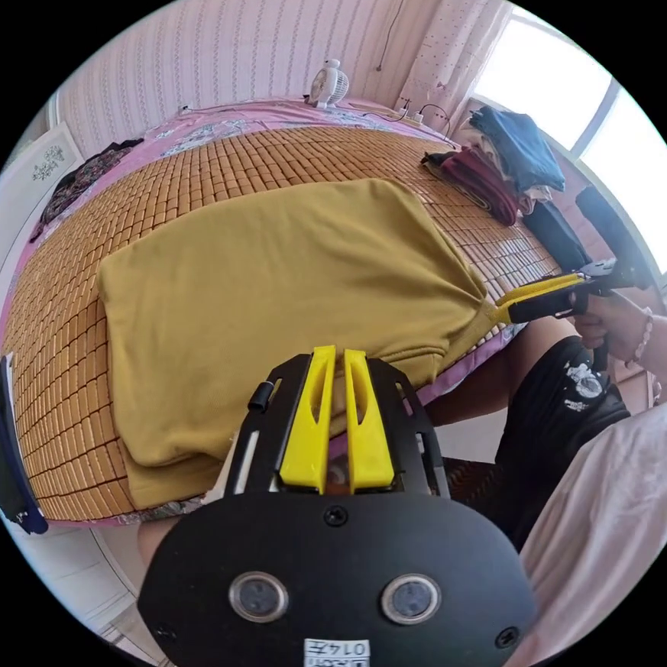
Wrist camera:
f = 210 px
(1) If I'm looking through this camera, how far away is point (331, 248)?
Solution: 9.3 in
(2) Tell me how far into the scene point (224, 323) sits, measured from the camera.
Solution: 7.4 in
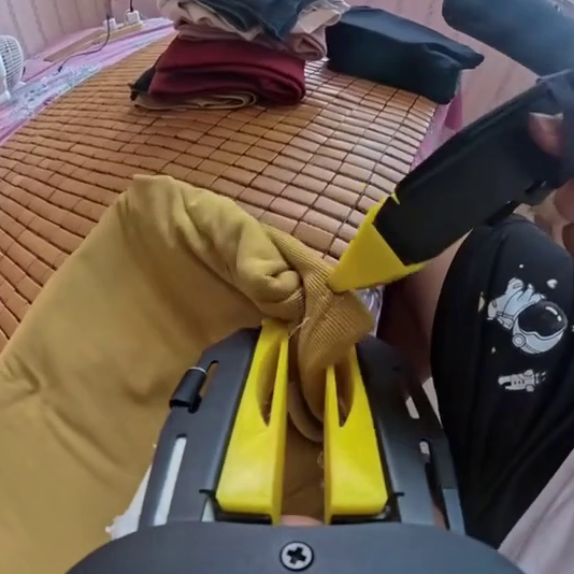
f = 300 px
(3) If I'm looking through this camera, how far away is point (194, 135)?
Solution: 15.9 in
(4) Tell me how far into the scene point (202, 83) sits, measured from the camera.
Solution: 16.0 in
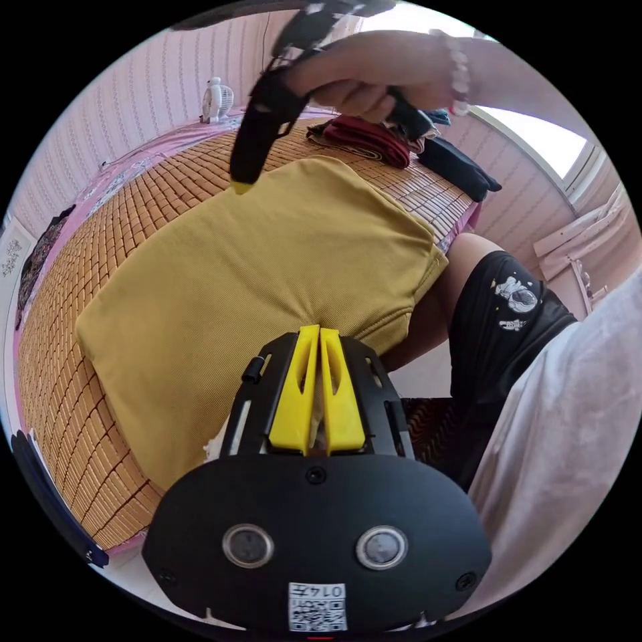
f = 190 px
(5) If I'm looking through this camera, how far away is point (381, 263)?
Solution: 8.2 in
(6) Tell me how far into the scene point (350, 392) sits, measured from the camera.
Solution: 3.1 in
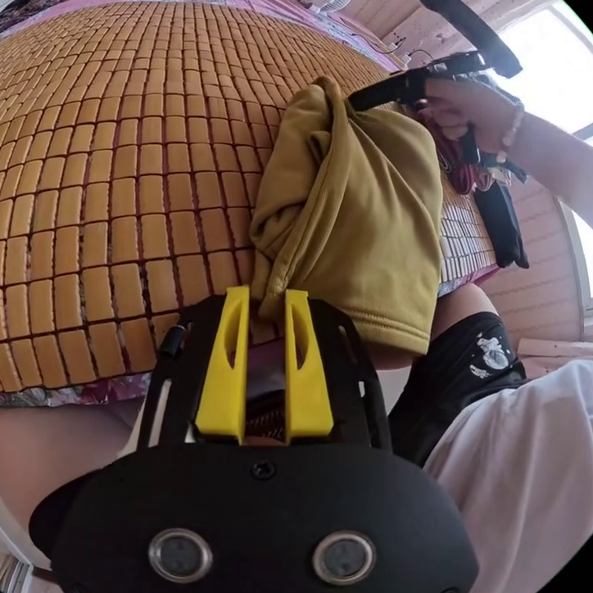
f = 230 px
(7) If I'm looking through this camera, how far away is point (182, 105)?
Solution: 6.9 in
(8) Tell me how far into the scene point (284, 95) sits, measured from the camera.
Solution: 10.1 in
